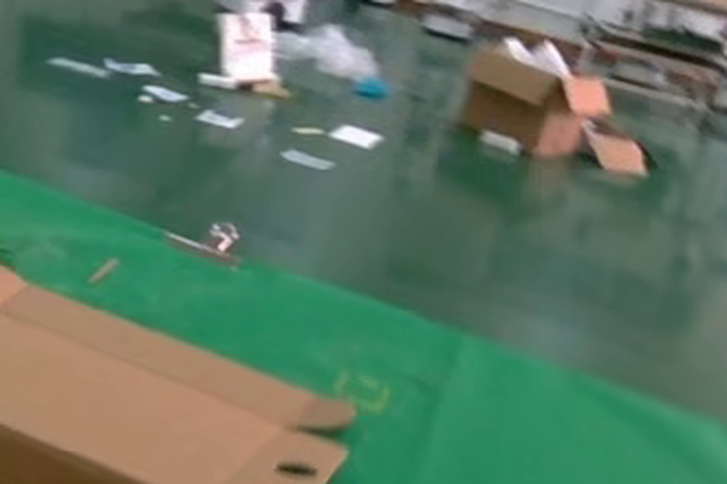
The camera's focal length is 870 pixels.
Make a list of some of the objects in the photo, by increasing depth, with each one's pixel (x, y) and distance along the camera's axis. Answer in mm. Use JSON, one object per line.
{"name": "white paper sheet", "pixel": [349, 135], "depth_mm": 3896}
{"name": "brown cardboard piece", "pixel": [545, 113], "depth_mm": 4007}
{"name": "brown cardboard piece", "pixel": [617, 152], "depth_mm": 4323}

